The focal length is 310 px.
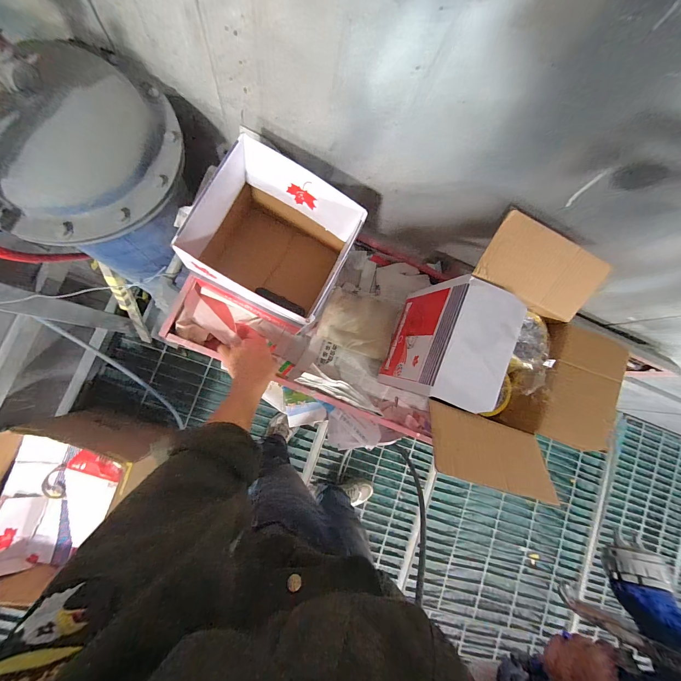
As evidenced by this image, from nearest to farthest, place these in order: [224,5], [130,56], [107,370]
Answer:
[224,5] < [130,56] < [107,370]

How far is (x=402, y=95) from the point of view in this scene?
366mm

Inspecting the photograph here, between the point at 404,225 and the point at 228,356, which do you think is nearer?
the point at 228,356

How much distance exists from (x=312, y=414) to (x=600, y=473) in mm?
1563

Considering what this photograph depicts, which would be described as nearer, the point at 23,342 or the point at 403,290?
the point at 403,290

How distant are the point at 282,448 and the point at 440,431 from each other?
2.715 feet

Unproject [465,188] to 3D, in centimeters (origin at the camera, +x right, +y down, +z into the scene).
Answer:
(20.4, -24.9, 50.2)

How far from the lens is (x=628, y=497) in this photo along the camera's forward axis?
4.949 feet

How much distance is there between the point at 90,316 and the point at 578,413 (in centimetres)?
126.9

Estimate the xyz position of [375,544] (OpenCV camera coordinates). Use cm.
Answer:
(15.2, 89.0, 134.0)

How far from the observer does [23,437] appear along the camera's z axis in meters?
0.853

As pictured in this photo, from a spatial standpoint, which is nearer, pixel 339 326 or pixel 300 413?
pixel 339 326

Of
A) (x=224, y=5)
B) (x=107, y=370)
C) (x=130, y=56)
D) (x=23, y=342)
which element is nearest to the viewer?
(x=224, y=5)

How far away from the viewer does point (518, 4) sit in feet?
0.863

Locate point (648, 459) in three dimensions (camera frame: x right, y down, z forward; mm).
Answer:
(1540, 596, 1535)

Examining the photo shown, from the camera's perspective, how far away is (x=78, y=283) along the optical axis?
35.50 inches

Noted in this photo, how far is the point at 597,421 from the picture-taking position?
0.535 meters

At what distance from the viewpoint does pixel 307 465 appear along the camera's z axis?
4.257ft

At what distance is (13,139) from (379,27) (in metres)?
0.430

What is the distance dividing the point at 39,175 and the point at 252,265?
320 mm

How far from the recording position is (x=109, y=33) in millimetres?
414

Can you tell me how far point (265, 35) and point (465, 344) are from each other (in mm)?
468

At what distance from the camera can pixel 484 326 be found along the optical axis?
0.474m
